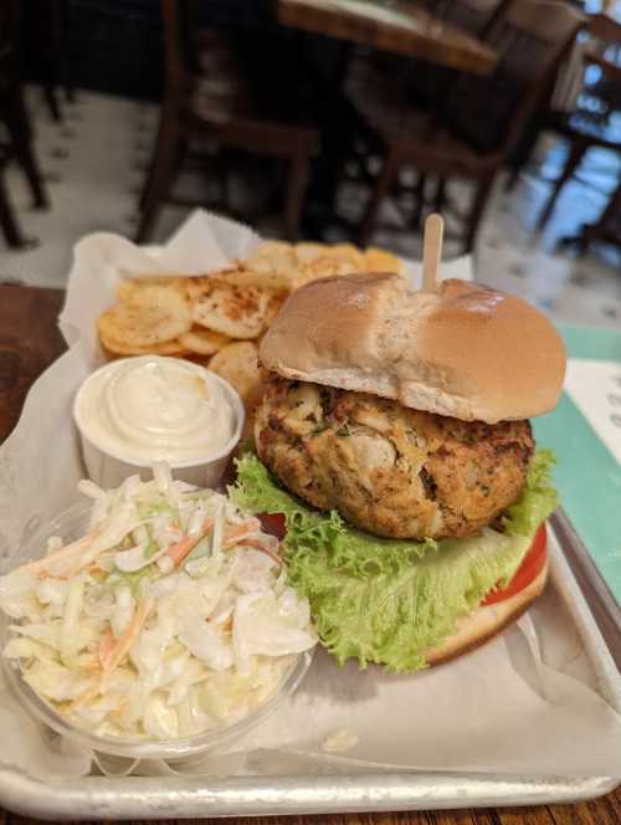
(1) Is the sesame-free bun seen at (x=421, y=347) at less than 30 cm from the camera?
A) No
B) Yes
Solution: A
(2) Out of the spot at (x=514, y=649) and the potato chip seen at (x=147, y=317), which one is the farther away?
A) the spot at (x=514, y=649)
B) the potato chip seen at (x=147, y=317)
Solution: B
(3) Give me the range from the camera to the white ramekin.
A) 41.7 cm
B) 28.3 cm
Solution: A
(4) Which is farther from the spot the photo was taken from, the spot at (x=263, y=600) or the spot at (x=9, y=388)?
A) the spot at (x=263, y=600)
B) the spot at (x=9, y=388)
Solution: B
